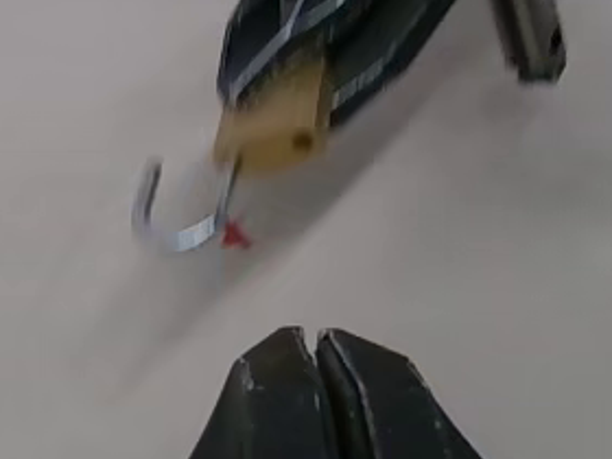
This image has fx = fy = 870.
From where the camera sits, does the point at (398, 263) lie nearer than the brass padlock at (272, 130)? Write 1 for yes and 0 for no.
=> 0
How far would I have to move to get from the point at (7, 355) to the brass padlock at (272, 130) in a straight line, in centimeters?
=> 7.8 centimeters
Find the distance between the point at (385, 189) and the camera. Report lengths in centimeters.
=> 23.3 centimeters
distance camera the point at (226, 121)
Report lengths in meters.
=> 0.177 meters
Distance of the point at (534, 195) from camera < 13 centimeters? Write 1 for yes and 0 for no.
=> 0
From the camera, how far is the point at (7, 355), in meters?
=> 0.187 meters
